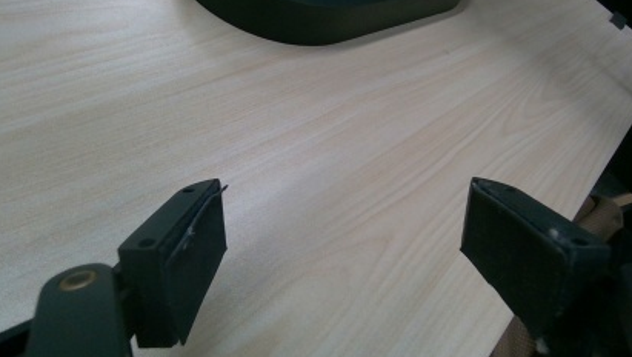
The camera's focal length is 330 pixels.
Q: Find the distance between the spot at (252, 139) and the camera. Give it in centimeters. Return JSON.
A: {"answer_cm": 16.7}
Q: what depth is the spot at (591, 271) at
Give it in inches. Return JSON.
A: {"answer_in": 2.5}
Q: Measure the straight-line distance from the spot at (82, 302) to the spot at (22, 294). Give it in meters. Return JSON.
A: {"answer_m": 0.079}
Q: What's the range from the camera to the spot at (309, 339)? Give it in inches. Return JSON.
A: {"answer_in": 5.1}
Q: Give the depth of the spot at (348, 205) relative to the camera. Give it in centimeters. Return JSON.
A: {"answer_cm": 16.7}
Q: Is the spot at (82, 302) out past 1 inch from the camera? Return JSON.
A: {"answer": true}
